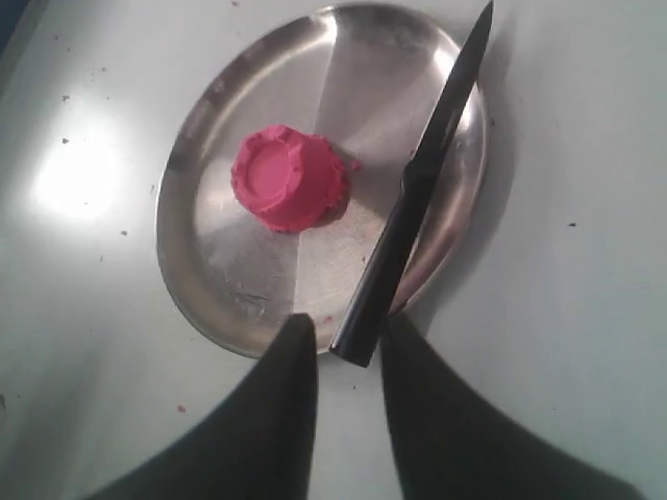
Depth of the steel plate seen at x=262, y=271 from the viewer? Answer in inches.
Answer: 13.7 inches
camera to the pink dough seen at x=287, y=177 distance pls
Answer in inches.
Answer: 13.1 inches
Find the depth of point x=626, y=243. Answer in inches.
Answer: 9.9 inches
